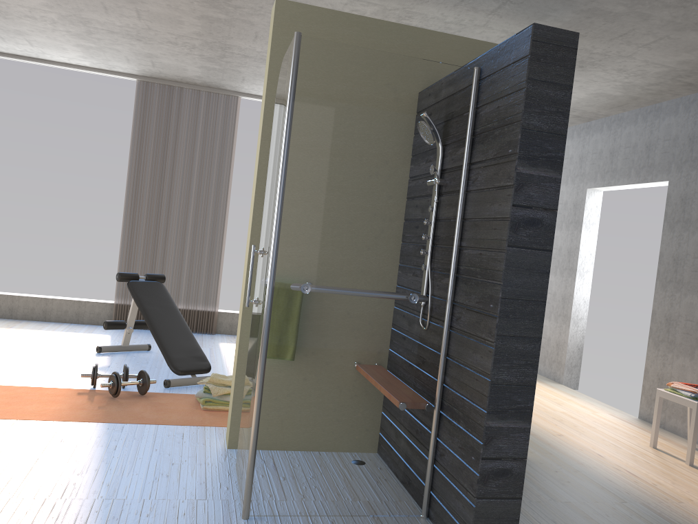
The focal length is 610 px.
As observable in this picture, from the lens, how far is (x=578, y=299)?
6350 mm

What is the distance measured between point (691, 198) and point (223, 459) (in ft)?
13.6

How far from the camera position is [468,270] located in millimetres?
2668

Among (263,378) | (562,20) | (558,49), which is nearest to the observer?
(558,49)

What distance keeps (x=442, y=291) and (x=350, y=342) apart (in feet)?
1.57

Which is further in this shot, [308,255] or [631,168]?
[631,168]

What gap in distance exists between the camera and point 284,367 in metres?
2.61

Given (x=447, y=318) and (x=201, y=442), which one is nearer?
(x=447, y=318)

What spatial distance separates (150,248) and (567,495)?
507 centimetres

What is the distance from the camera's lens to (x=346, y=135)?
261 centimetres

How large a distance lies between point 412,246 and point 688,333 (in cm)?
326

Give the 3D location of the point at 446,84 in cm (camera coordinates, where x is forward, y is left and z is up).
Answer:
(271, -43, 79)

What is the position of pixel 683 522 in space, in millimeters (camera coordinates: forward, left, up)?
(3109, -1706, -1328)

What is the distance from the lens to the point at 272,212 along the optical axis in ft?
8.76

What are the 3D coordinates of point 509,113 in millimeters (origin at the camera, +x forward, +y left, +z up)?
(2447, -646, 598)

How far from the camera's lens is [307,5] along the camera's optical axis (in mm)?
3383

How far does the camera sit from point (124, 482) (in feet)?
9.32

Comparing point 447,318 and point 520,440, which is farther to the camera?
point 447,318

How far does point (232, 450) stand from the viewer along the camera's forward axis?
341 cm

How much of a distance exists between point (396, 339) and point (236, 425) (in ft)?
4.06

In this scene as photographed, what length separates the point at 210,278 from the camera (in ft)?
22.8

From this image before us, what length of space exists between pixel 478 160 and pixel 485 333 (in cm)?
77

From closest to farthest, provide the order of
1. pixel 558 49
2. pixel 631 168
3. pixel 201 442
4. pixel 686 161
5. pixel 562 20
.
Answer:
pixel 558 49 < pixel 201 442 < pixel 562 20 < pixel 686 161 < pixel 631 168
